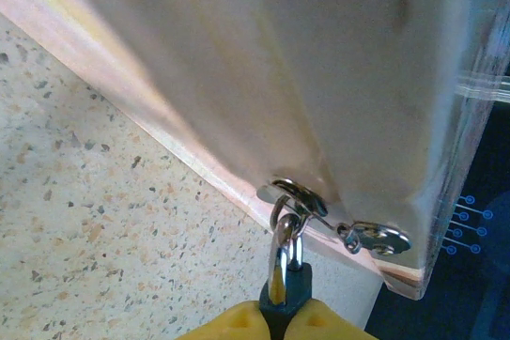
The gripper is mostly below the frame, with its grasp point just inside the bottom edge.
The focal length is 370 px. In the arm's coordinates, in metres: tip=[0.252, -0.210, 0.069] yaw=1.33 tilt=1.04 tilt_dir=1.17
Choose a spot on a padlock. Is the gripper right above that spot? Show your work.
Padlock: pixel (285, 289)
Going straight down, the gripper lands at: (122, 242)
Gap right in the image ≈ 0.001 m
Gap up in the image ≈ 0.014 m (measured parallel to the ground, though from here the point appears below the landing spot)
Image right, in the arm's axes = (cos(yaw), sin(yaw)) = (cos(1.33), sin(1.33)) = (0.238, 0.971)
Image up, in the arm's axes = (-sin(yaw), cos(yaw)) = (-0.971, 0.238)
Move = gap right × image right + gap up × image up = 0.001 × (0.238, 0.971) + 0.014 × (-0.971, 0.238) = (-0.013, 0.004) m
New position = tip + move = (0.252, -0.210) + (-0.013, 0.004) = (0.239, -0.206) m
Length of the move = √((-0.013)² + 0.004²) = 0.014 m
Lined up (within 0.02 m)? 0.014 < 0.02, so yes
